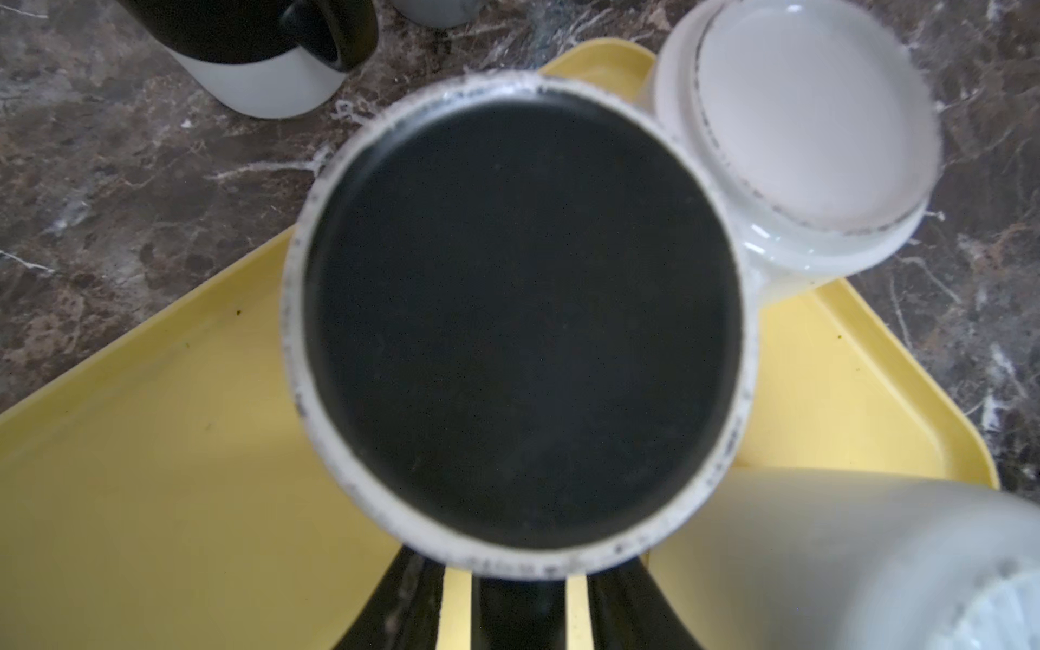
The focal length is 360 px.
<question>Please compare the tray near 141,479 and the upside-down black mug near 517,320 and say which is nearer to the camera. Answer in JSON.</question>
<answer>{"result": "upside-down black mug"}</answer>
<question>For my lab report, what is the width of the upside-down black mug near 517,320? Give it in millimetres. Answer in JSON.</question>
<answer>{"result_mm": 78}</answer>
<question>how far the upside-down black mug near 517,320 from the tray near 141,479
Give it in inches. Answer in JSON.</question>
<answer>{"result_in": 6.3}</answer>
